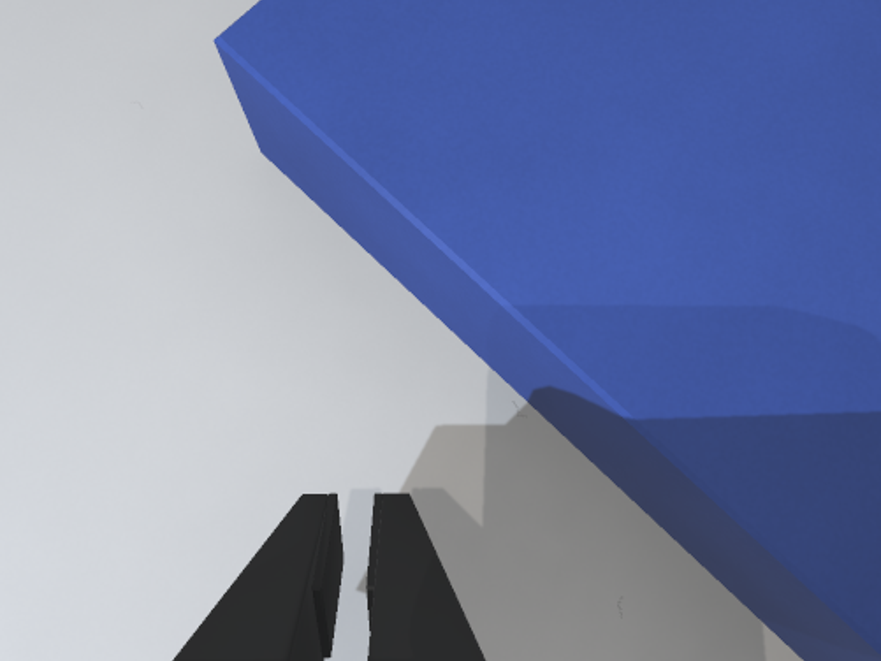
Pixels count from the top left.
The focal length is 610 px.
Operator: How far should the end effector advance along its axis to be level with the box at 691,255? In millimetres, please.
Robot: 12 mm
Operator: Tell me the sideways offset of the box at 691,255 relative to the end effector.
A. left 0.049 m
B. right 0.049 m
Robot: B
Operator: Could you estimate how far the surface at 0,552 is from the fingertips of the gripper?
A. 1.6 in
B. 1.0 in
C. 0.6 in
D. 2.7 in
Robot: D
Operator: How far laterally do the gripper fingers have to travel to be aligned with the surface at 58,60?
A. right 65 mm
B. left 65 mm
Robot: B
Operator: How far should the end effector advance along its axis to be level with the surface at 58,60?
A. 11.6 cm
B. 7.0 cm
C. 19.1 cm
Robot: B
